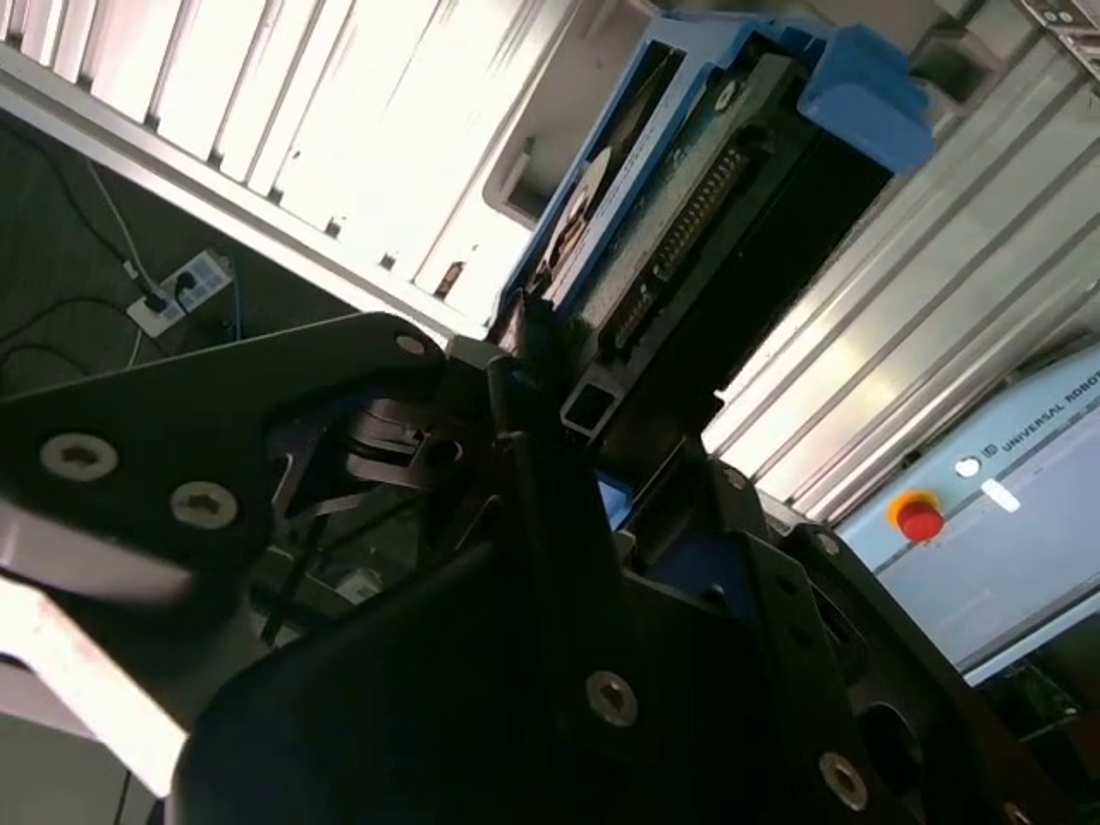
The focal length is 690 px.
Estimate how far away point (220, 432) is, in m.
0.08
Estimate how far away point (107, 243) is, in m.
1.30
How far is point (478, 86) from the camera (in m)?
0.40
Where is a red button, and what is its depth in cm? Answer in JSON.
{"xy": [918, 519], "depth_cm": 48.6}
